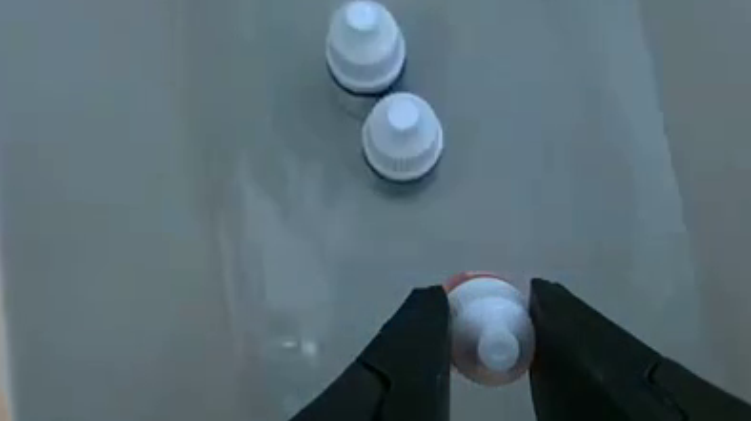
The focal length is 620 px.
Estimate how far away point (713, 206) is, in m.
0.154
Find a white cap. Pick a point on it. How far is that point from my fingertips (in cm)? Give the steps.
Where the fingertips would meet: pixel (481, 301), depth ≈ 11.0 cm
White cap: pixel (488, 324), depth ≈ 9.3 cm
Forward = object depth − fingertip depth = 9.3 − 11.0 = -1.7 cm
Right of the fingertips ≈ 0.0 cm
Down from the fingertips ≈ 0.1 cm
Total distance = √(forward² + right² + down²) = √((-1.7)² + 0.0² + 0.1²) = 1.7 cm
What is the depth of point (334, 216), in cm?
16.3
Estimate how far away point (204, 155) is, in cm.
16.4
